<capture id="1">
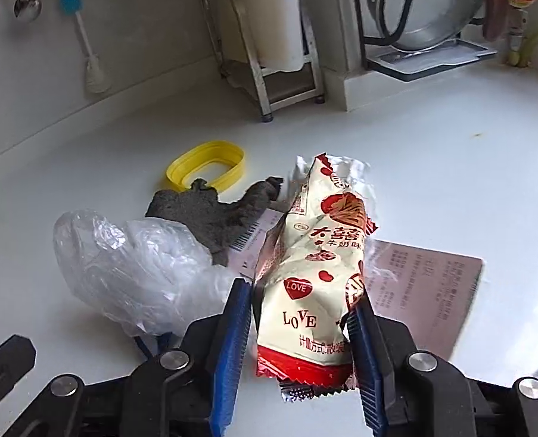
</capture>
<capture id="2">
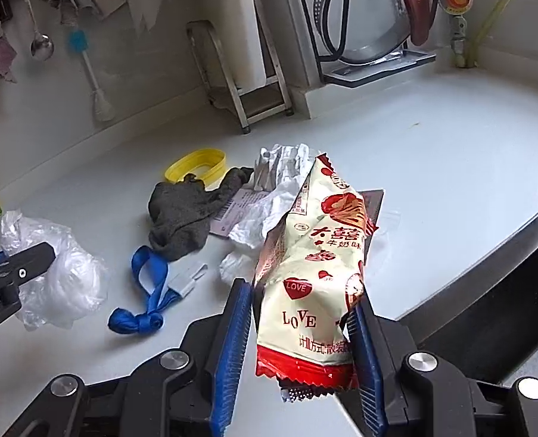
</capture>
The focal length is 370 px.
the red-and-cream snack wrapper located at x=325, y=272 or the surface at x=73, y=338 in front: the red-and-cream snack wrapper located at x=325, y=272
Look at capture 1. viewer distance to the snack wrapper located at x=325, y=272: 110 millimeters
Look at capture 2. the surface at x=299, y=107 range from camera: 507 millimeters
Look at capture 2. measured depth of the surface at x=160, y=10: 562 millimeters
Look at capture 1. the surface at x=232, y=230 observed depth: 261 millimeters
